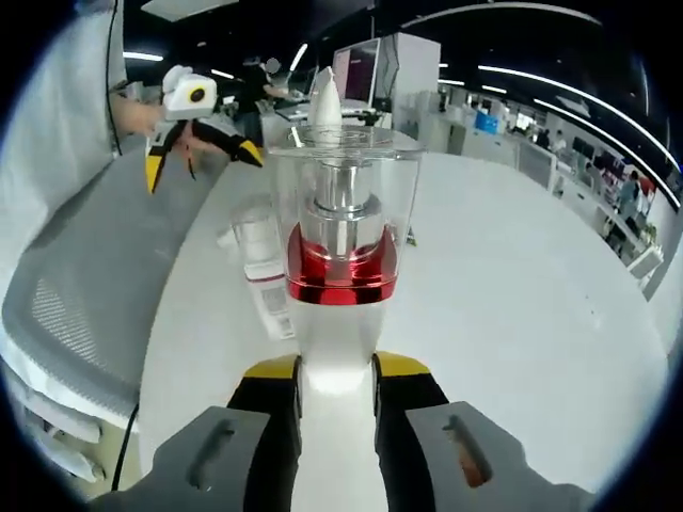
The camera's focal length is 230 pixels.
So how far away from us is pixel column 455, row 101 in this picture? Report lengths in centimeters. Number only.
350
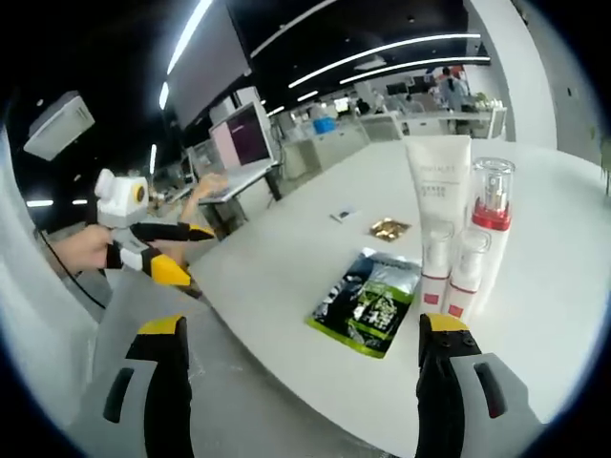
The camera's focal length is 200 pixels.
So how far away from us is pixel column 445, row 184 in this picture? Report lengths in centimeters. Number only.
13
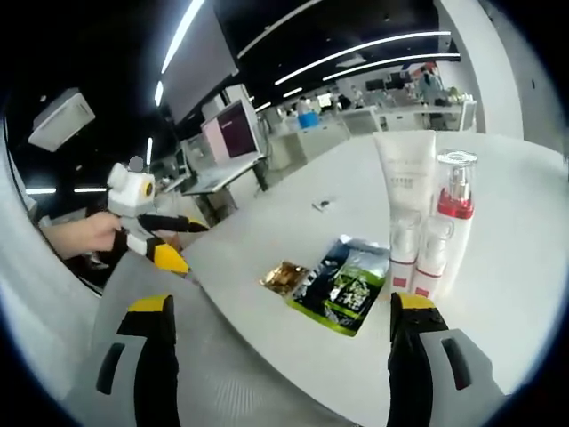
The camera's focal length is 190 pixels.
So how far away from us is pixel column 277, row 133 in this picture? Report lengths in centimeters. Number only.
337
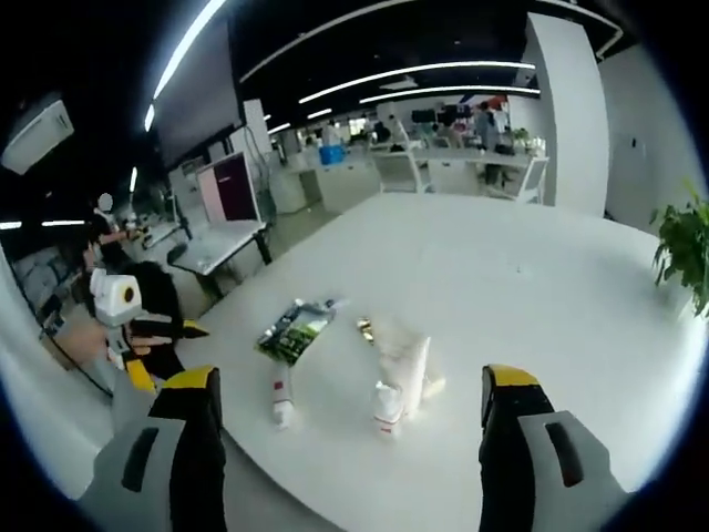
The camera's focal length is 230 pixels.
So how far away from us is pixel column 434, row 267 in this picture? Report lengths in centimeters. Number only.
56
